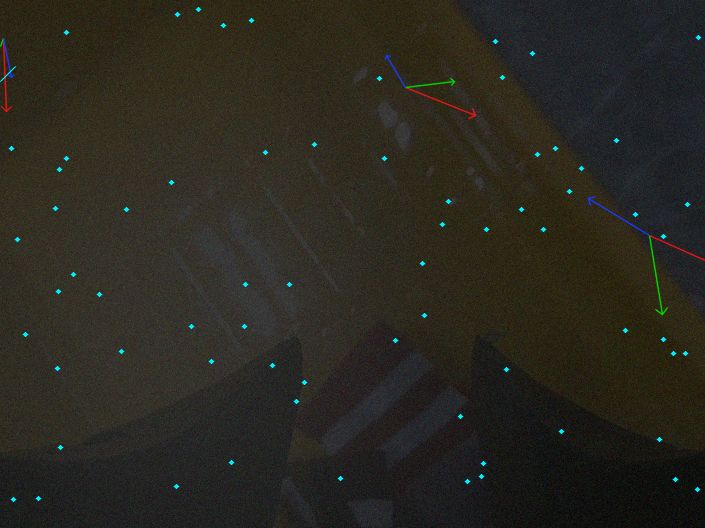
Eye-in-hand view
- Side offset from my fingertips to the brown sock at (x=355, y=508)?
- Roughly 0.5 inches to the left for the brown sock at (x=355, y=508).
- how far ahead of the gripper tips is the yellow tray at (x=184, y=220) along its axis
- 3.4 inches in the pointing direction.
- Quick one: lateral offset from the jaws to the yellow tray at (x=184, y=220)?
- Estimate: 3.8 inches to the left.
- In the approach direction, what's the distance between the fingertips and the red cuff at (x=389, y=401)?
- Close to 0.3 inches.
